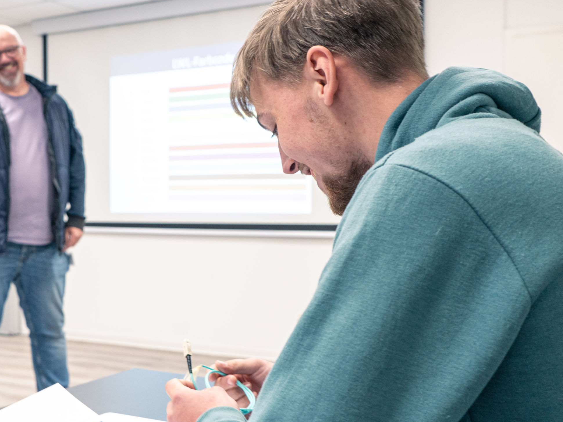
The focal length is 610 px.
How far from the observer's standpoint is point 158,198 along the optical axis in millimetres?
4391

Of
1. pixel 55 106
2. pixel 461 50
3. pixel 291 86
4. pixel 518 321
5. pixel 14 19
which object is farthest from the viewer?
pixel 14 19

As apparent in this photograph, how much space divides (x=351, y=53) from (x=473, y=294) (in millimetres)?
358

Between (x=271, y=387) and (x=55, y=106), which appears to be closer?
(x=271, y=387)

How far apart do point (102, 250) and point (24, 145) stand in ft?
6.89

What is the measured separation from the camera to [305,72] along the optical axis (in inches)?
29.8

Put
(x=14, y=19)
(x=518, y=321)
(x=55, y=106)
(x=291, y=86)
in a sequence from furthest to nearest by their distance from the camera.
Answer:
(x=14, y=19), (x=55, y=106), (x=291, y=86), (x=518, y=321)

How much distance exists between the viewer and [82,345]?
447 cm

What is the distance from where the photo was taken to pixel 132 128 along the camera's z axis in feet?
14.6

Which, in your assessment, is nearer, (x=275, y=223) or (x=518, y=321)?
(x=518, y=321)

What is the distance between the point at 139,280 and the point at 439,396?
165 inches

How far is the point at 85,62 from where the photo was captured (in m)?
4.57

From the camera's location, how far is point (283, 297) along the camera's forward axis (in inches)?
159

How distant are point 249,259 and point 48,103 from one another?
1867mm

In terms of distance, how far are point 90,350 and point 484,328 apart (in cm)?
421

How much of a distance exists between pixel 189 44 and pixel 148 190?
3.55 ft

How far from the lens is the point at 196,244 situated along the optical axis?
4.28 meters

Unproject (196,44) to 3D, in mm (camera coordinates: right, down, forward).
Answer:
(-595, -1165, 4213)

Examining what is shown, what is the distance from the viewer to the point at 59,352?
2581 millimetres

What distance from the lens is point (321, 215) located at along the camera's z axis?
3954 millimetres

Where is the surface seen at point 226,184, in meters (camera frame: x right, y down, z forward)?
(-0.38, -0.18, 4.16)

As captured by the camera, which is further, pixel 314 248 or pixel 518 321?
pixel 314 248

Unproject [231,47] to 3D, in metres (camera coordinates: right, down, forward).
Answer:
(-0.34, -1.11, 4.11)
